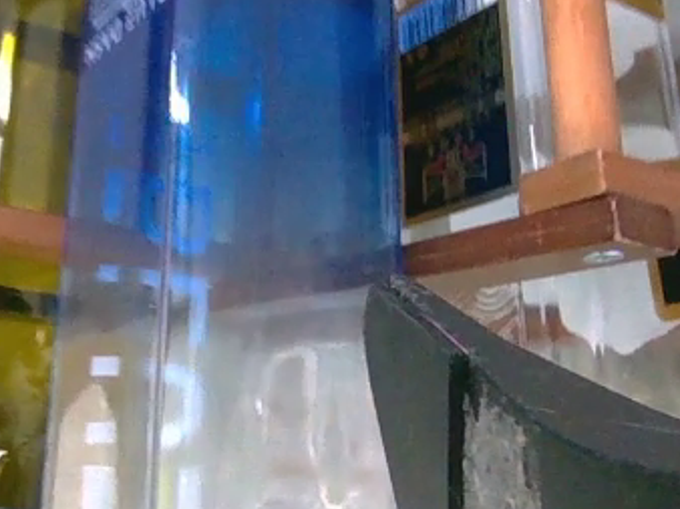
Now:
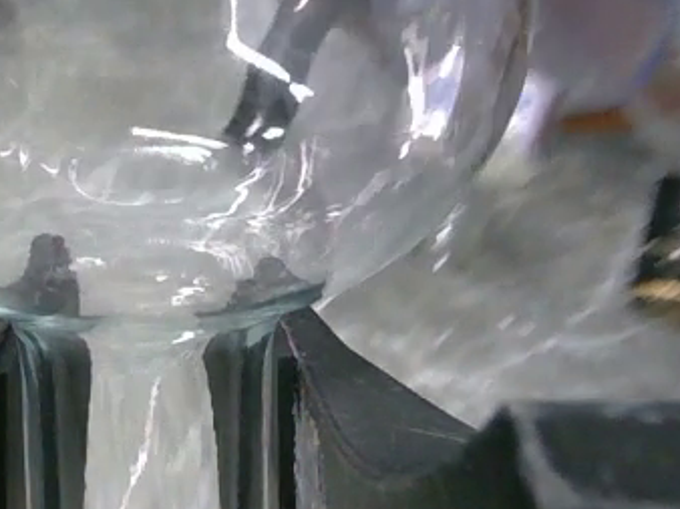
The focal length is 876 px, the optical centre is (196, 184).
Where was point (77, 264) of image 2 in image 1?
moved
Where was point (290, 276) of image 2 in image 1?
moved
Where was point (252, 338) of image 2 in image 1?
moved
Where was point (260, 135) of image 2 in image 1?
out of view
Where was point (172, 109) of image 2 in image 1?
out of view
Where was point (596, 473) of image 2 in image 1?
on the gripper
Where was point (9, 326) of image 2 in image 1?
on the gripper
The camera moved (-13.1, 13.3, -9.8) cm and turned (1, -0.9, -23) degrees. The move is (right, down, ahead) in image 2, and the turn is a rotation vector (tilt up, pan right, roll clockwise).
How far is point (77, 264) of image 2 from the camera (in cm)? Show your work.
In image 1: it moved, so can't triangulate
Depth ≈ 9.5 cm
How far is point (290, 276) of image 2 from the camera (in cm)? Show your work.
In image 1: it moved, so can't triangulate
Depth ≈ 10.1 cm
